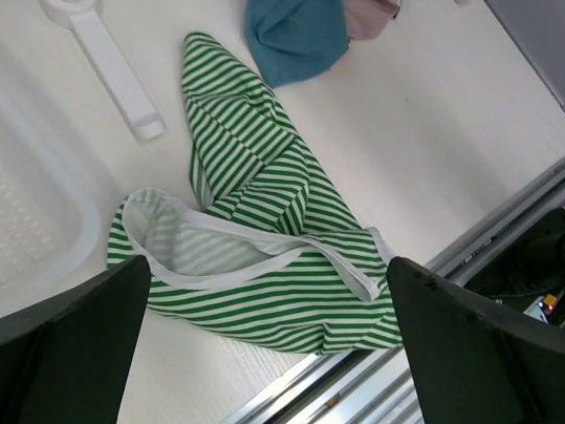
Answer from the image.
What's the distance from the claw tips to the white basket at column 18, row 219? In cm, please.
34.2
